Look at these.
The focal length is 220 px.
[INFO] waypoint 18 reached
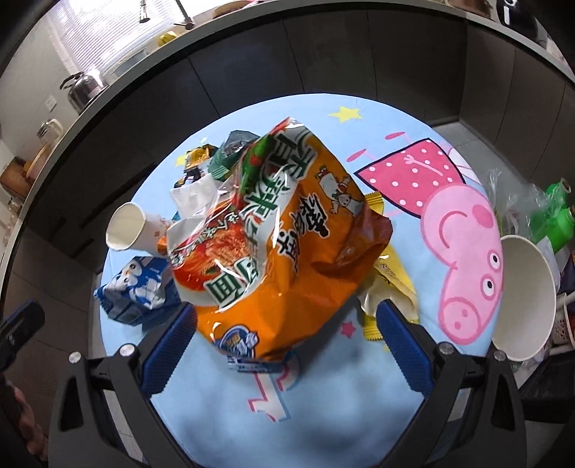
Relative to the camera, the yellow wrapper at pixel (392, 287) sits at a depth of 138 millimetres.
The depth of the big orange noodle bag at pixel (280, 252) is 103 millimetres.
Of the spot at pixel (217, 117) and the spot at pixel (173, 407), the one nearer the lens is the spot at pixel (173, 407).
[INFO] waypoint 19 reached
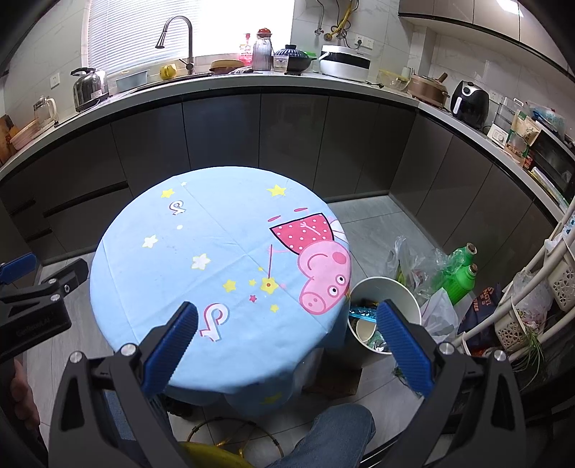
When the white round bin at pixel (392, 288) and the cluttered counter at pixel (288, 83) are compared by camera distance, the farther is the cluttered counter.
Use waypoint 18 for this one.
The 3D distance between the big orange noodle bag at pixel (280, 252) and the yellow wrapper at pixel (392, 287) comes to 88 millimetres.
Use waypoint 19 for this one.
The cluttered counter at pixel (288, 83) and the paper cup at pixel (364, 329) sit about 979 millimetres from each other.
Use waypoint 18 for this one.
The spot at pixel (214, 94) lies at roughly 640 millimetres from the camera.
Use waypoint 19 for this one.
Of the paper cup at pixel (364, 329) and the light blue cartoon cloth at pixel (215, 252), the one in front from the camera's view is the light blue cartoon cloth.
